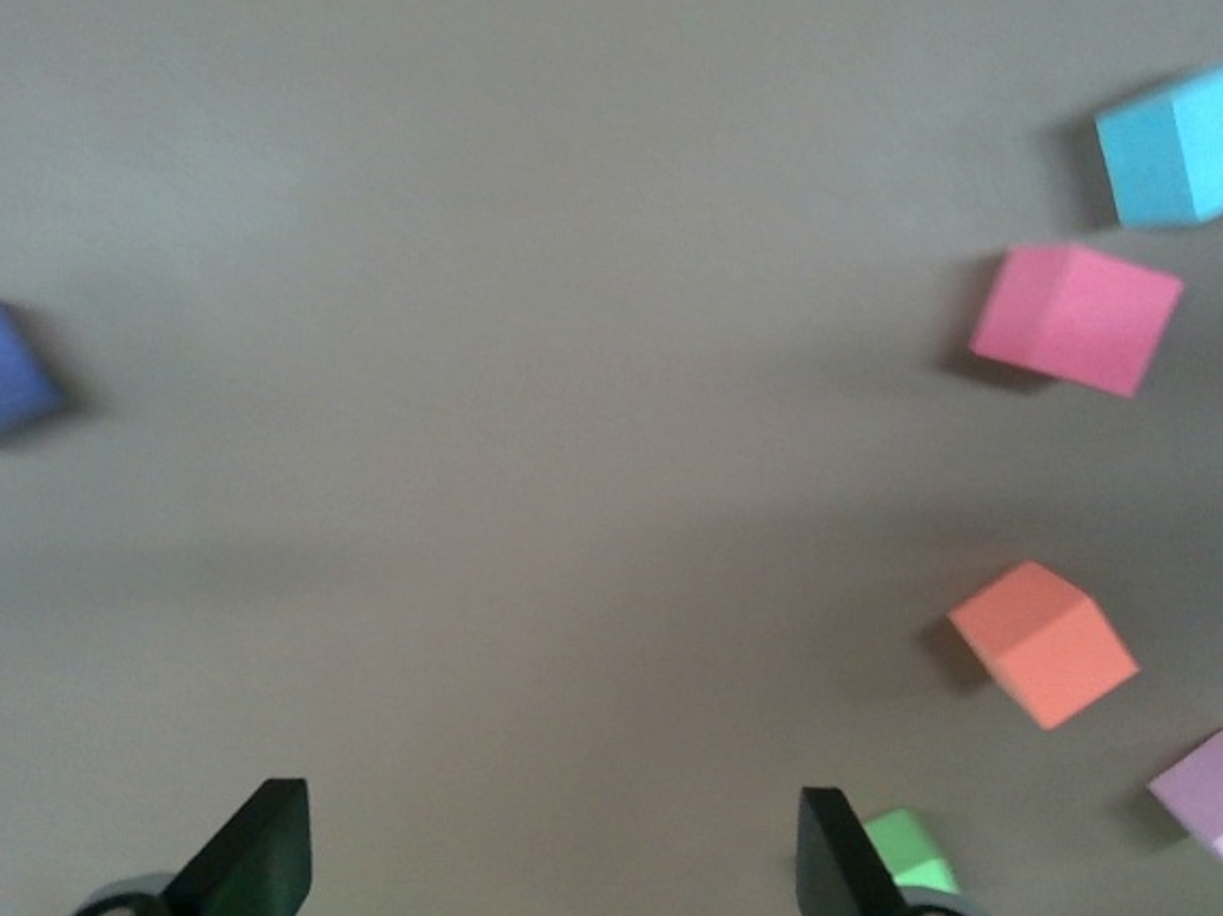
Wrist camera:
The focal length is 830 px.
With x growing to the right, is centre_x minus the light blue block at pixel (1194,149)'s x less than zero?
Yes

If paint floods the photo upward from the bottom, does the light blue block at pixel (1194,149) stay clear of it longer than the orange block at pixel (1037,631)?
Yes

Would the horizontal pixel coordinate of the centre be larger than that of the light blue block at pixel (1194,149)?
No

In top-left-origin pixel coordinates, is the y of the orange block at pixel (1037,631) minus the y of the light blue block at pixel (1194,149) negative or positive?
Positive

